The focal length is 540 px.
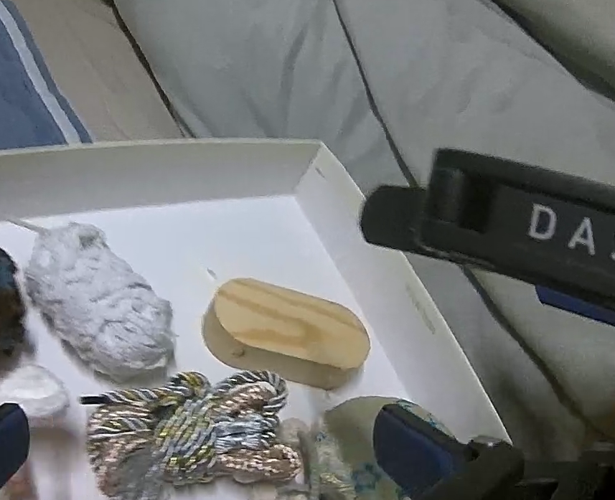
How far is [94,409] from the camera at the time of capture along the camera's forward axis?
22.1 centimetres

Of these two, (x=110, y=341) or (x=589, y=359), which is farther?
(x=589, y=359)

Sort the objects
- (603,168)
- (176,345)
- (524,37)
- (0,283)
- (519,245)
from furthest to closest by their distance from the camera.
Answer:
(524,37)
(603,168)
(176,345)
(0,283)
(519,245)

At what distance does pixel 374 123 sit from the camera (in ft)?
1.187

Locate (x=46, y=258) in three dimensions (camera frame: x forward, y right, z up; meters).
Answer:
(0.224, -0.118, -0.003)

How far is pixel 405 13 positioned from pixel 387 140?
0.118m

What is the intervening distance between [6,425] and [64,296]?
0.117 metres

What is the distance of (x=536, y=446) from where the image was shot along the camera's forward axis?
10.76 inches

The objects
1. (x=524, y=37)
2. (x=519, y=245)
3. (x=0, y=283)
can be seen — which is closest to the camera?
(x=519, y=245)

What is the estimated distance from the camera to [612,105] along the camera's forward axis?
19.03 inches

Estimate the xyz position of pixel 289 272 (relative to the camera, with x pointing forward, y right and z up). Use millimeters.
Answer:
(335, -11, -14)

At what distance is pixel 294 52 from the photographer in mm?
381

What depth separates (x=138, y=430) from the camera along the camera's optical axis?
0.194 metres

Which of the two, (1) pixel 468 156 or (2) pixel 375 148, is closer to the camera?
(1) pixel 468 156

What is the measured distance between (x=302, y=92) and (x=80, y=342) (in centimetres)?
24.2

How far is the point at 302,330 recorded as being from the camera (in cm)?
27.9

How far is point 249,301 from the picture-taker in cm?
27.4

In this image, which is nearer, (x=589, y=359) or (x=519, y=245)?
(x=519, y=245)

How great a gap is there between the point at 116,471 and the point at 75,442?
0.041 m

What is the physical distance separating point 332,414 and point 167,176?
16.6cm

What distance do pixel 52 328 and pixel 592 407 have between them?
29.0cm

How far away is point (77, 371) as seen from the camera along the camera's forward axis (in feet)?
0.749

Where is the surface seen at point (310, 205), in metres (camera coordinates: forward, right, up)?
(0.374, 0.002, 0.031)
